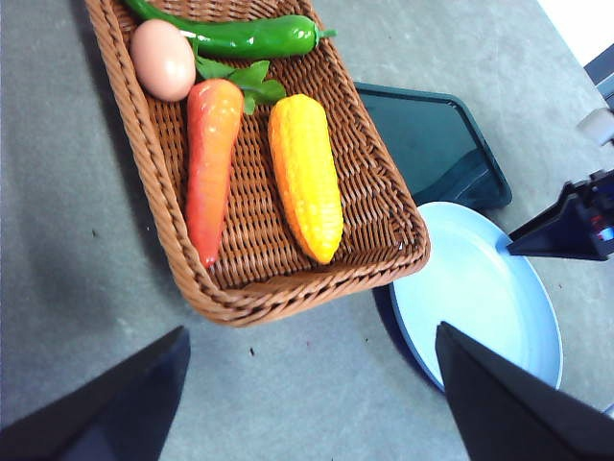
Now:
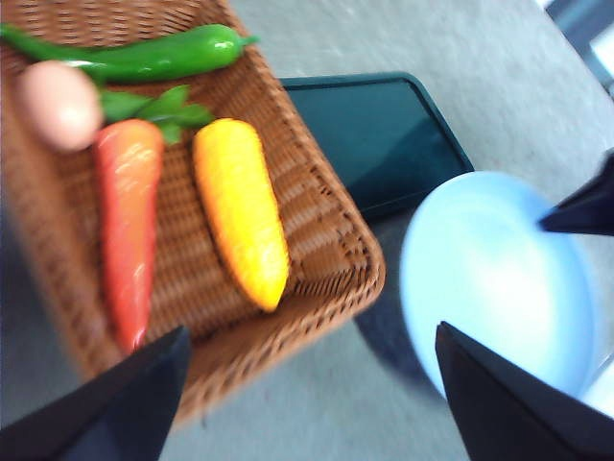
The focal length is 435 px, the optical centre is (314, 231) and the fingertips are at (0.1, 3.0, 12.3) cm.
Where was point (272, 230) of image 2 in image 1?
[332, 194]
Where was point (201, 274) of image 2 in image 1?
[266, 225]
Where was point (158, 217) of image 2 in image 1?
[234, 170]
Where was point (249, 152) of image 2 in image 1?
[319, 123]
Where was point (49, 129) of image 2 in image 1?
[152, 77]
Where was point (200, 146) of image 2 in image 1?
[276, 115]
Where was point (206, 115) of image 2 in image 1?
[282, 92]
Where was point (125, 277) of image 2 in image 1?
[204, 207]
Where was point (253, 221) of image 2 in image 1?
[316, 182]
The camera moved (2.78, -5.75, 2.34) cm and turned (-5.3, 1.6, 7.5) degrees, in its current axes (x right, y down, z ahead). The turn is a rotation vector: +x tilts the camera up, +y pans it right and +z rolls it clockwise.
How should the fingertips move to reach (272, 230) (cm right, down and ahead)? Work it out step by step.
Same point in image 1: (332, 194)
Lens distortion: small
Without the rotation = (332, 194) rotated by (5.3, -1.6, -7.5) degrees = (312, 152)
Disparity in y = 152 − 230 = -78 px
Pixels from centre = 152 − 231 = -79 px
Depth = (focal length × move down − pixels from centre × move ahead) / disparity = (435 × (-5.75) − (-79) × 2.34) / (-78) = (-2501.25 − (-184.86)) / (-78) = -2316.39 / (-78) = 29.7 cm
Right of the camera = (x − centre x) × depth / focal length = (272 − 314) × 29.7 / 435 = -2.9 cm
Down from the camera = (y − centre y) × depth / focal length = (230 − 231) × 29.7 / 435 = -0.1 cm
Offset = (right, down, depth) − fingertips = (-2.9, -0.1, 29.7) − (0.1, 3.0, 12.3) = (-3.0, -3.1, 17.4) cm
Between the fingers? no
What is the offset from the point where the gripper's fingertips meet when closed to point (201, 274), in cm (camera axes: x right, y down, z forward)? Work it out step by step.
Same point in image 1: (266, 225)
Lens distortion: small
Without the rotation = (266, 225) rotated by (5.3, -1.6, -7.5) degrees = (250, 192)
Disparity in y = 192 − 274 = -82 px
Pixels from centre = 192 − 231 = -39 px
Depth = (focal length × move down − pixels from centre × move ahead) / disparity = (435 × (-5.75) − (-39) × 2.34) / (-82) = (-2501.25 − (-91.26)) / (-82) = -2409.99 / (-82) = 29.4 cm
Right of the camera = (x − centre x) × depth / focal length = (201 − 314) × 29.4 / 435 = -7.6 cm
Down from the camera = (y − centre y) × depth / focal length = (274 − 231) × 29.4 / 435 = 2.9 cm
Offset = (right, down, depth) − fingertips = (-7.6, 2.9, 29.4) − (0.1, 3.0, 12.3) = (-7.7, -0.1, 17.1) cm
Between the fingers? no
